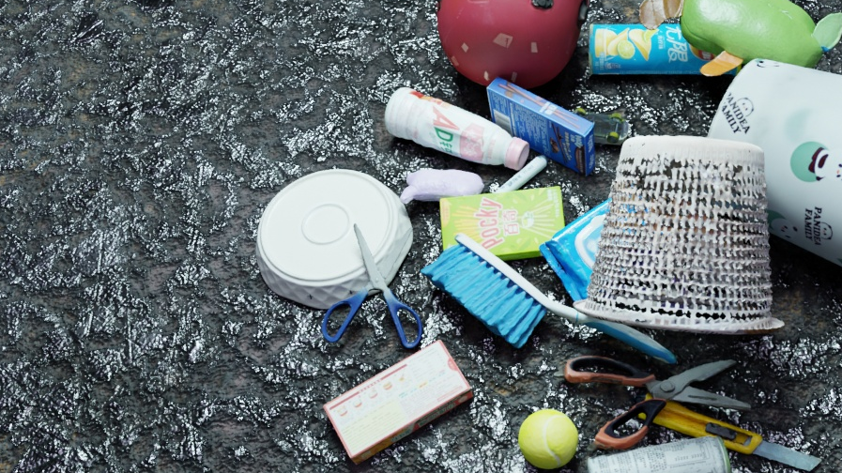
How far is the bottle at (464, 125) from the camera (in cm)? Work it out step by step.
Edge pixels: (386, 107), (529, 154)
Physical size across the line of sight: about 20.3 cm
Apparent size = sqrt((529 - 386)^2 + (154 - 107)^2) = 151 px
Focal length: about 860 px
Distance = focal length * physical size / apparent size = 860 * 20.3 / 151 = 115.6 cm
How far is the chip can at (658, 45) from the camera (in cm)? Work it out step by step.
Edge pixels: (589, 54), (712, 55)
Physical size across the line of sight: about 17.3 cm
Apparent size = sqrt((712 - 589)^2 + (55 - 54)^2) = 123 px
Distance = focal length * physical size / apparent size = 860 * 17.3 / 123 = 121.0 cm
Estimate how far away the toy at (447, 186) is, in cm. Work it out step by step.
Edge pixels: (401, 193), (483, 185)
Physical size across the line of sight: about 10.8 cm
Apparent size = sqrt((483 - 401)^2 + (193 - 185)^2) = 82 px
Distance = focal length * physical size / apparent size = 860 * 10.8 / 82 = 113.3 cm
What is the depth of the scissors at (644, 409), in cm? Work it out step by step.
Edge pixels: (600, 448), (743, 401)
Physical size across the line of sight: about 16.9 cm
Apparent size = sqrt((743 - 600)^2 + (448 - 401)^2) = 151 px
Distance = focal length * physical size / apparent size = 860 * 16.9 / 151 = 96.3 cm
